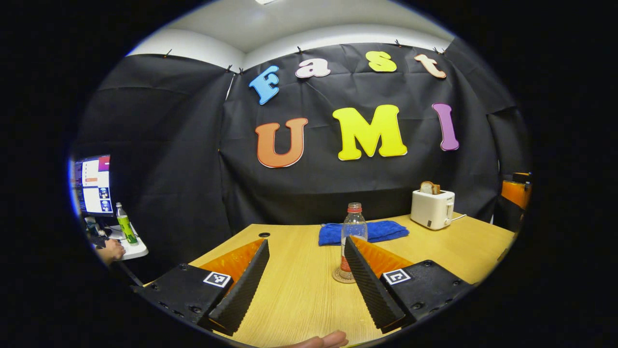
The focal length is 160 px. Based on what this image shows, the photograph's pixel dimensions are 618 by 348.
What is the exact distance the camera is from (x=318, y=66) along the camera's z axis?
68.8cm

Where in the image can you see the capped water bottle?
[354,223]

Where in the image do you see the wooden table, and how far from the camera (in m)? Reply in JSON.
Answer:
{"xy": [299, 290], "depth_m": 0.249}

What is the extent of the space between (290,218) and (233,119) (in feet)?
2.31

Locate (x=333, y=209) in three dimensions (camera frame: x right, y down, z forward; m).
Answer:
(0.116, 0.163, 0.679)

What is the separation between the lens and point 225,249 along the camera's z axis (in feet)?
1.43

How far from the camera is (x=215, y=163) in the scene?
0.73 meters

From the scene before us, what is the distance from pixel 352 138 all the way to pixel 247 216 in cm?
70.2

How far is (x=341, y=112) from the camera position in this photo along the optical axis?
66.1cm

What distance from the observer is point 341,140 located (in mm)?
667

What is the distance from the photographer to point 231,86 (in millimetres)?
782

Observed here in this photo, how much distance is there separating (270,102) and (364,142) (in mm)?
569

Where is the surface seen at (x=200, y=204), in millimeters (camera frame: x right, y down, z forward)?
(-541, 156, 634)

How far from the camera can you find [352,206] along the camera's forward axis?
0.31m

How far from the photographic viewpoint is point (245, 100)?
2.571ft

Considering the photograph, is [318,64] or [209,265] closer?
[209,265]

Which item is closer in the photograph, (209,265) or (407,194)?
(209,265)

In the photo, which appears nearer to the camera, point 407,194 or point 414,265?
point 414,265

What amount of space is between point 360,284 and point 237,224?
0.84 meters
